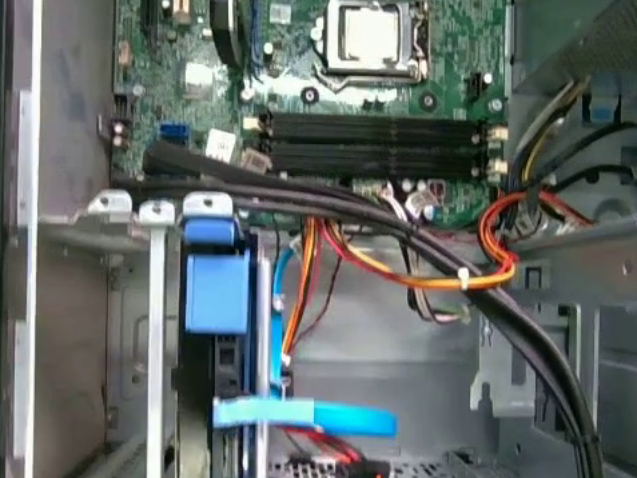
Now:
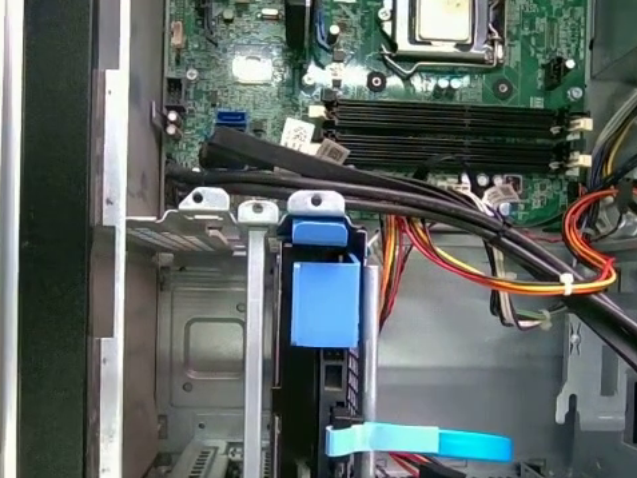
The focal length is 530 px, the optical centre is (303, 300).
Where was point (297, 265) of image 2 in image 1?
[190, 259]
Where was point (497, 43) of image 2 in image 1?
[421, 60]
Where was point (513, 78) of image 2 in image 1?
[437, 91]
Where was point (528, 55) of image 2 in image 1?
[451, 70]
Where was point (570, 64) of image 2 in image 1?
[488, 79]
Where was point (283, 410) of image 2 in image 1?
[182, 389]
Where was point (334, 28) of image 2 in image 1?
[268, 47]
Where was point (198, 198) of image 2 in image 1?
[104, 201]
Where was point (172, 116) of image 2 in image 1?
[118, 128]
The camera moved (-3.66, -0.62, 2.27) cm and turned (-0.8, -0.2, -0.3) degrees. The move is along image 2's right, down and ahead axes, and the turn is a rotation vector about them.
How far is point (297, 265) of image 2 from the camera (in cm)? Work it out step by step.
Match in image 1: (190, 259)
Lens distortion: small
Without the rotation = (190, 259) rotated by (0.8, 0.2, 0.3) degrees = (192, 251)
Disparity in x = 192 - 297 = -105 px
Pixels from centre = 192 - 303 = -111 px
Depth = (focal length * move right - pixels from centre * move ahead) / disparity = (530 * (-3.66) - (-111) * 2.27) / (-105) = (-1939.8 - (-251.97)) / (-105) = -1687.83 / (-105) = 16.1 cm
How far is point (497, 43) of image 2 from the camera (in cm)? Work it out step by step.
Match in image 1: (421, 60)
Lens distortion: small
Without the rotation = (421, 60) rotated by (0.8, 0.2, 0.3) degrees = (425, 51)
Disparity in x = 425 - 497 = -72 px
Pixels from centre = 425 - 303 = 122 px
Depth = (focal length * move right - pixels from centre * move ahead) / disparity = (530 * (-3.66) - 122 * 2.27) / (-72) = (-1939.8 - 276.94) / (-72) = -2216.74 / (-72) = 30.8 cm
